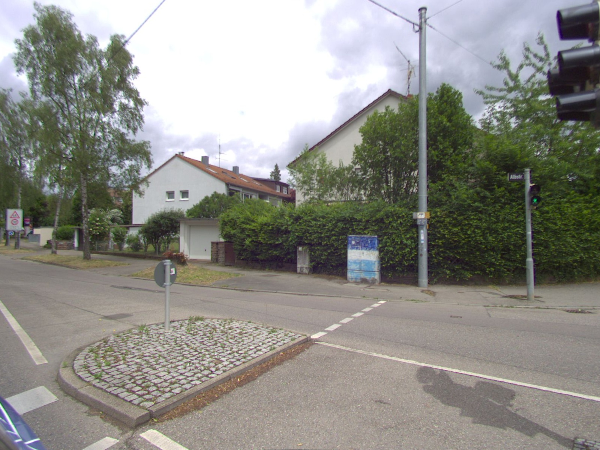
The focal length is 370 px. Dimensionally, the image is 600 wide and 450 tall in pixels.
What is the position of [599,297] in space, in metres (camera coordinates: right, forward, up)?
(8.15, 10.25, -1.92)

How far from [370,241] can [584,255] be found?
22.1ft

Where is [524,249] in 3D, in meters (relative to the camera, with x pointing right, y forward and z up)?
(7.16, 11.98, -0.76)

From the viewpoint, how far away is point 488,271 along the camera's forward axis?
1240cm

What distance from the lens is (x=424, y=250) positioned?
40.3 ft

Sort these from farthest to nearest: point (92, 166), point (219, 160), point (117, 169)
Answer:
point (219, 160) > point (117, 169) > point (92, 166)

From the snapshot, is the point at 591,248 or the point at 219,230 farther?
the point at 219,230

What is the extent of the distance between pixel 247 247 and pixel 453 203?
356 inches

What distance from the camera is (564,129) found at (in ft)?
46.9

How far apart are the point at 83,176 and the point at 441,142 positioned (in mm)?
18805

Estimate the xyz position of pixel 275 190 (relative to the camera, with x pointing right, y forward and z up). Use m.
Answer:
(-3.48, 53.09, 4.77)

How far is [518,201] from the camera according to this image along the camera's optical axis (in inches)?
479

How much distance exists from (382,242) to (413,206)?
162 centimetres

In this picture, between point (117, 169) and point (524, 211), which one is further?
point (117, 169)

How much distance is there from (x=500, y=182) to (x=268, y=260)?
976cm

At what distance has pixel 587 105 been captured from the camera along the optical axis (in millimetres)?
2346

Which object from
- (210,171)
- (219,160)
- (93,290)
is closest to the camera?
(93,290)

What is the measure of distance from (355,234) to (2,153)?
3808cm

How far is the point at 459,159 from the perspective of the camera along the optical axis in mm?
12766

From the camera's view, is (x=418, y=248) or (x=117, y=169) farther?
(x=117, y=169)

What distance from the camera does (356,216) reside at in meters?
13.9

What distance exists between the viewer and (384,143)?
49.9ft

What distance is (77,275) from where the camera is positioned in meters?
16.3
